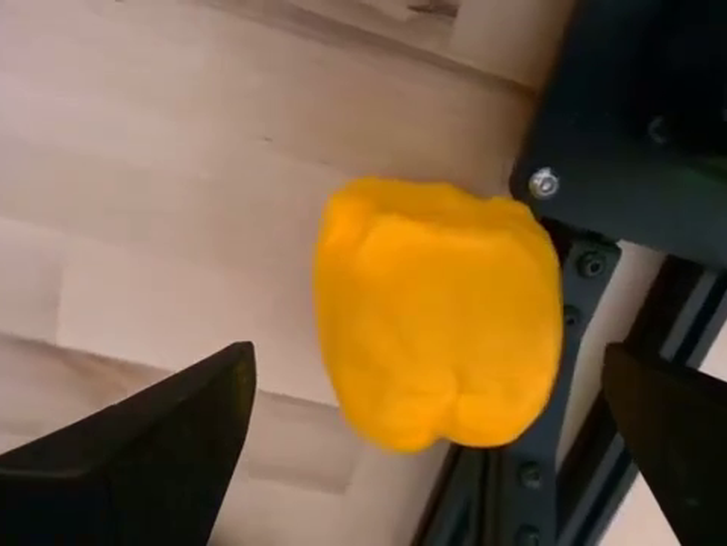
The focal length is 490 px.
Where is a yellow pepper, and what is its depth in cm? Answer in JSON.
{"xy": [438, 310], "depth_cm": 12.3}
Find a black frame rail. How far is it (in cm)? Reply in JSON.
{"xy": [695, 313], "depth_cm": 18.3}
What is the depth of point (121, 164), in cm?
16.3
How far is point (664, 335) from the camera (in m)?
0.19
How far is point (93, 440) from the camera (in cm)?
6.3
